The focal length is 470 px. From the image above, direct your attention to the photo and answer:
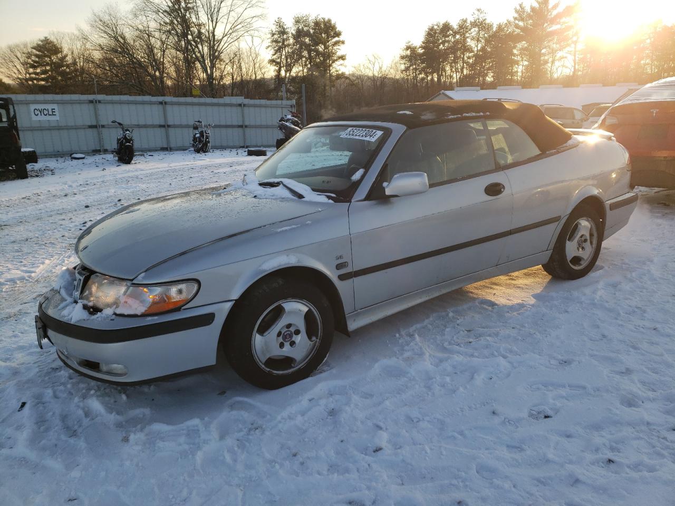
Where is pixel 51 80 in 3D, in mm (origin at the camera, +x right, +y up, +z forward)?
(-26793, 16155, 44406)

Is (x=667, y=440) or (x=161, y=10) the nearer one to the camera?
(x=667, y=440)

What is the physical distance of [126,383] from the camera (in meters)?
2.43

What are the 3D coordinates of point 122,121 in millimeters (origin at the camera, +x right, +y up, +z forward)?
(-8563, 5230, 18812)

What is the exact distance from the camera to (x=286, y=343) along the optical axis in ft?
9.14

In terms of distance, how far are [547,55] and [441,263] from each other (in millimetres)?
58857

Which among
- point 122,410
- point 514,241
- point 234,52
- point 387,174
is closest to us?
point 122,410

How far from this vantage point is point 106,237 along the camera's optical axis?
115 inches

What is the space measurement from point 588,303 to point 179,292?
3214 mm

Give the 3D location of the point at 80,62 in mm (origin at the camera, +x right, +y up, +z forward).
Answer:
(-24190, 17925, 44625)

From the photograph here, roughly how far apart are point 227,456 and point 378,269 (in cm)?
144

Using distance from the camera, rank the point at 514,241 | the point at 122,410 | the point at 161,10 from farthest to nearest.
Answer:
the point at 161,10
the point at 514,241
the point at 122,410

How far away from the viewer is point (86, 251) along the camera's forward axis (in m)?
2.85

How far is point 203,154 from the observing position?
18.3 meters

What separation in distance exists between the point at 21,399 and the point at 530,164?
3.94 m

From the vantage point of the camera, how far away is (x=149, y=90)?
35312 mm

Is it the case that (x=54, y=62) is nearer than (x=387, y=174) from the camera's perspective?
No

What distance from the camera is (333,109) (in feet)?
150

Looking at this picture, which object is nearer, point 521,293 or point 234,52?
point 521,293

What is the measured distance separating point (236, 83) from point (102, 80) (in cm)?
1068

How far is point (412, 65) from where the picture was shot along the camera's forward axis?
53438mm

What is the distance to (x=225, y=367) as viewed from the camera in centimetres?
317

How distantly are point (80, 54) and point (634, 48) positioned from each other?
59.5m
